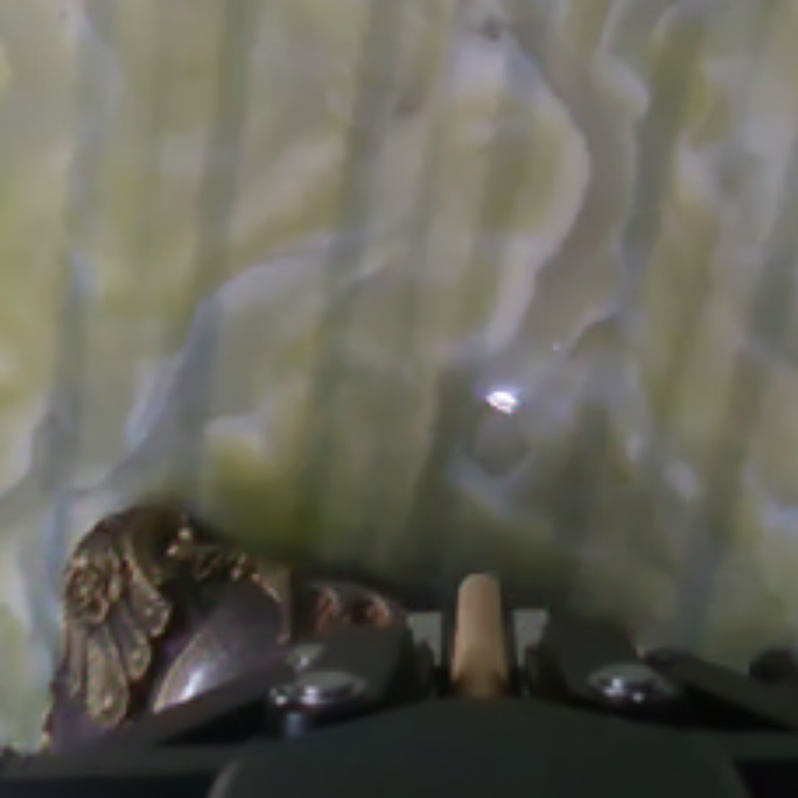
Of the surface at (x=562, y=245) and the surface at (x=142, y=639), the surface at (x=142, y=639) is higher.
